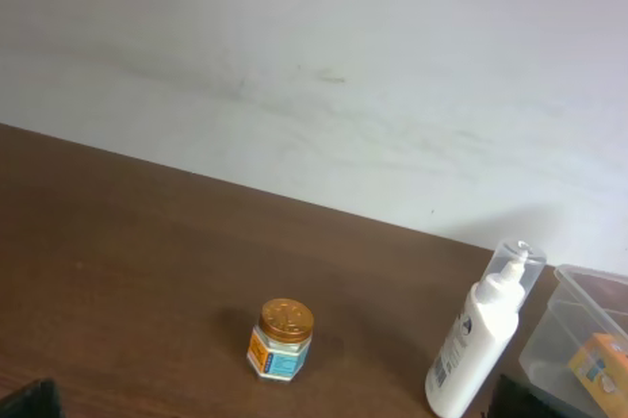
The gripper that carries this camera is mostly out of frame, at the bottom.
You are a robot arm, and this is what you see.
How far is the white bottle in front of your fingers, counting only the direction they point?

15.9 cm

State the lateral offset of the white bottle with respect to the gripper tips.

right by 13.1 cm

L/R offset to the container at [617, 351] from the tips?

right by 24.1 cm

Fingertips: closer than 30 cm to the small gold-lidded jar? Answer yes or no.

yes

10 cm forward along the gripper axis — would that still leave it short of the container at [617, 351]? Answer yes or no.

yes

